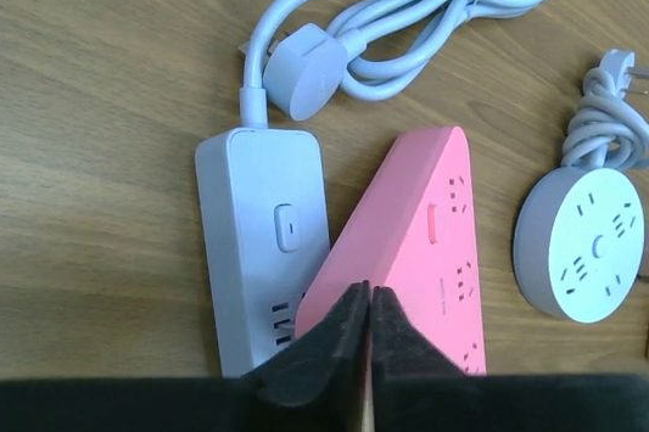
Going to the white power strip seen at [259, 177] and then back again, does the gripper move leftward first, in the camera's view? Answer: yes
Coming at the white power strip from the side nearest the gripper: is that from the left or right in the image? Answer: right
